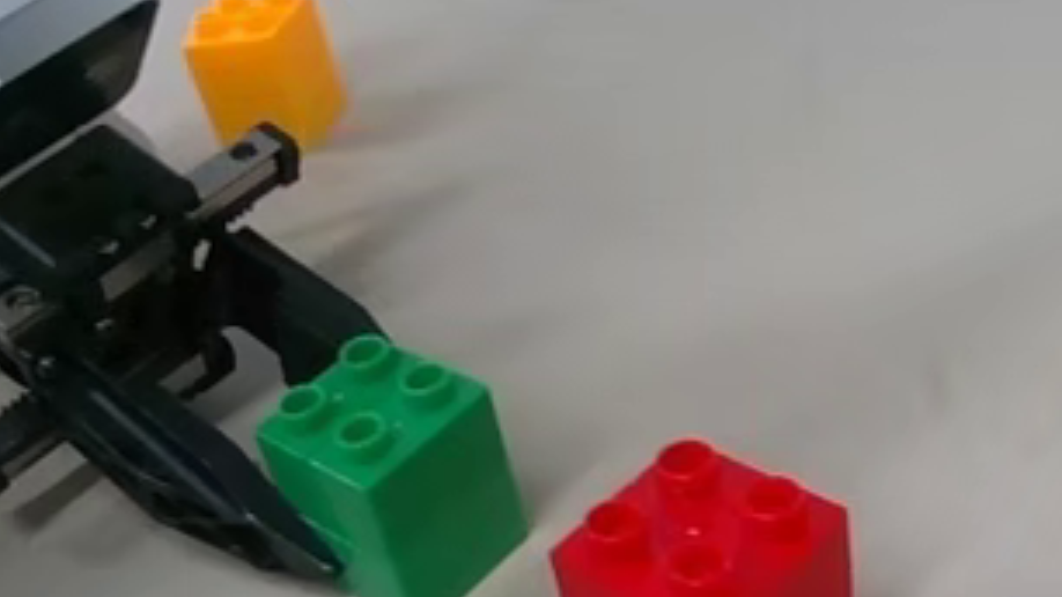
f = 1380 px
Question: In a re-render with exponential distance fog, which would show stronger contrast, the yellow cube near x=258, y=60 or the green cube near x=390, y=459? Return JSON.
Answer: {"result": "the green cube"}

Question: If the picture were gradually cropped from its left side, which of the red cube near x=706, y=581 or the green cube near x=390, y=459 would survive longer? Return JSON.
Answer: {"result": "the red cube"}

Question: If the red cube near x=706, y=581 is tapped gently on its left side as the camera sees it, so it shifts a bit, are the yellow cube near x=258, y=60 and the red cube near x=706, y=581 closer together or further apart afterwards? Return JSON.
Answer: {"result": "further apart"}

Question: Does a rightward nudge carry the yellow cube near x=258, y=60 toward the centre or away from the centre of the image? Return JSON.
Answer: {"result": "toward the centre"}

